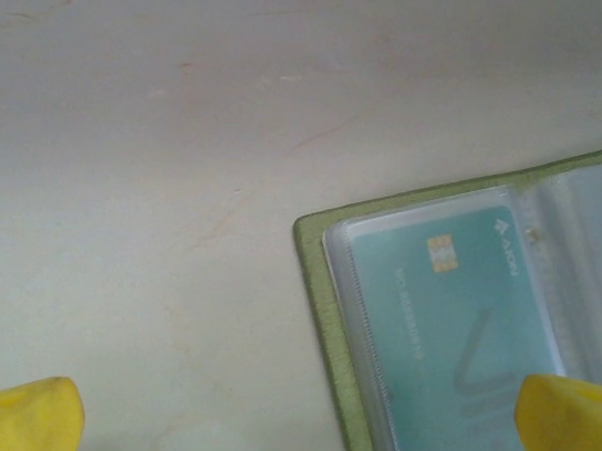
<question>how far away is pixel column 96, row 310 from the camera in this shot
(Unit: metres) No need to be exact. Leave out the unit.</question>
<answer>0.13</answer>
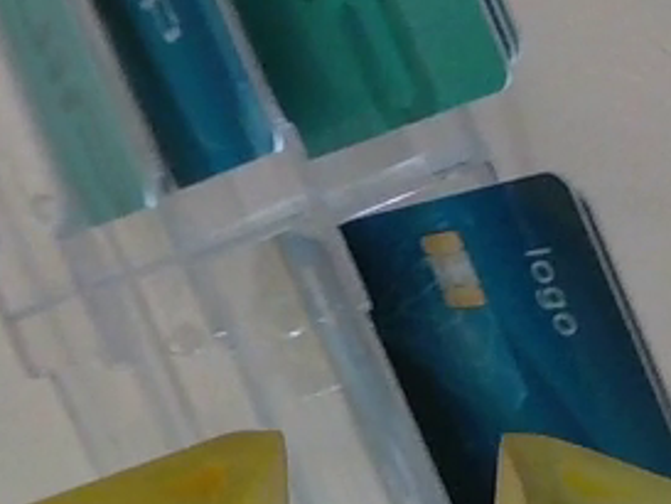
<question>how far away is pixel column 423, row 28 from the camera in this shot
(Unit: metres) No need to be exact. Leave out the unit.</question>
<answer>0.11</answer>
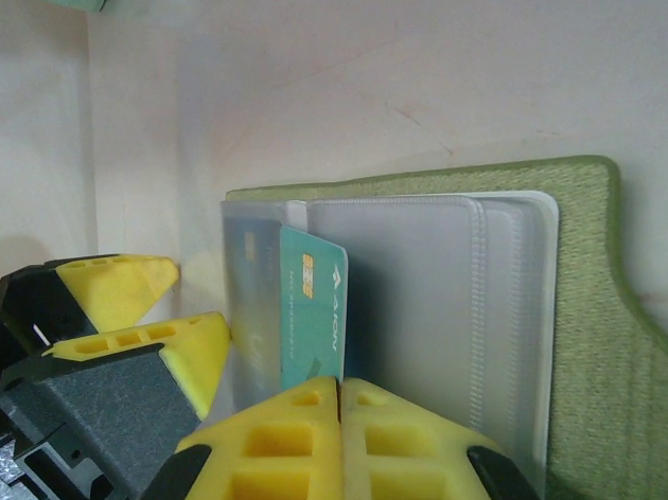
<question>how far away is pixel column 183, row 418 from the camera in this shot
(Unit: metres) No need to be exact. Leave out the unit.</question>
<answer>0.15</answer>
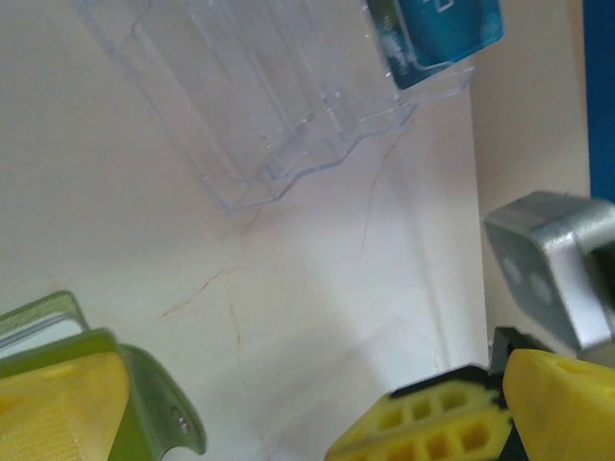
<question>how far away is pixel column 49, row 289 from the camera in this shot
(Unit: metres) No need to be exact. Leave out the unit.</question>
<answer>0.12</answer>
